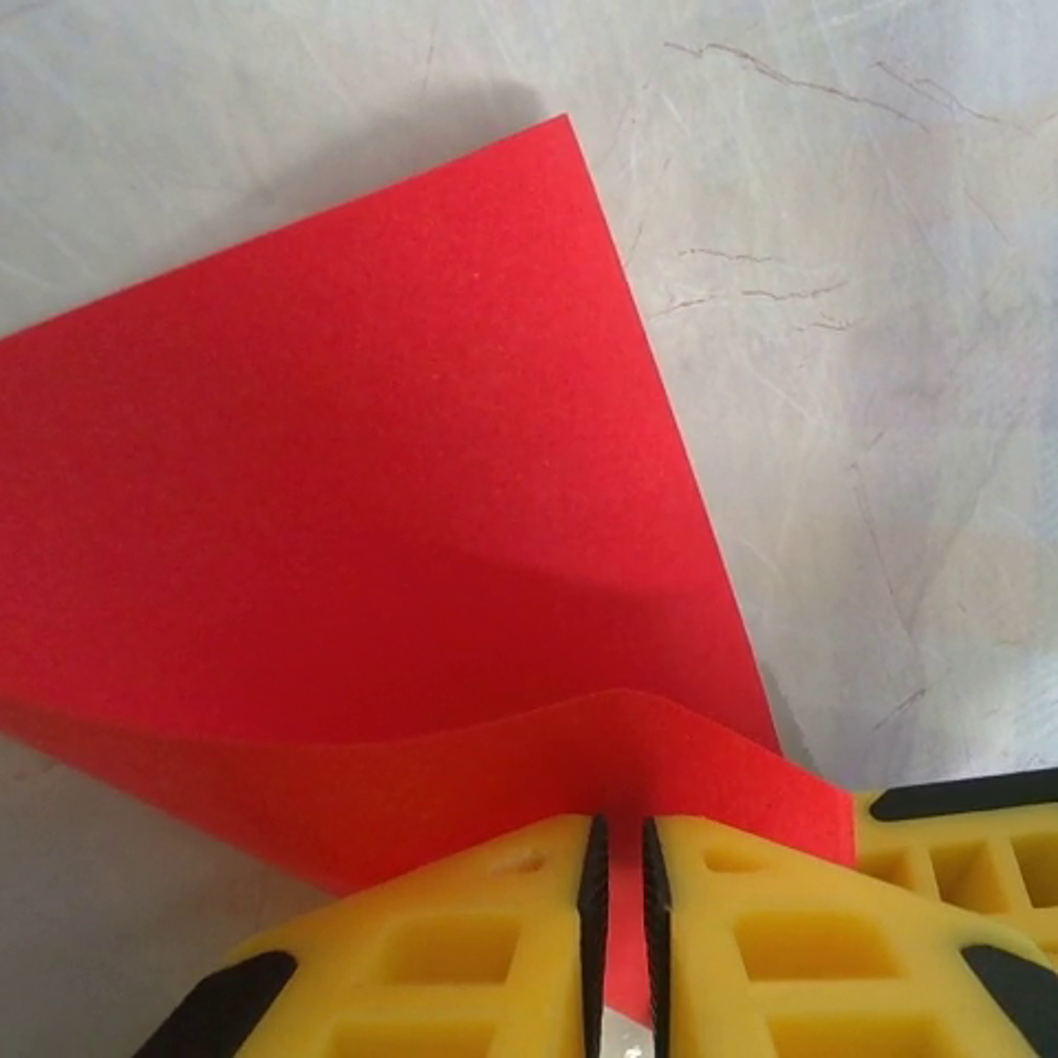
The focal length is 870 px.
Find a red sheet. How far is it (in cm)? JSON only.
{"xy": [294, 519], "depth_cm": 7.5}
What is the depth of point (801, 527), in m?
0.140
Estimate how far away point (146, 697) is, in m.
0.069
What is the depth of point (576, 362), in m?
0.095
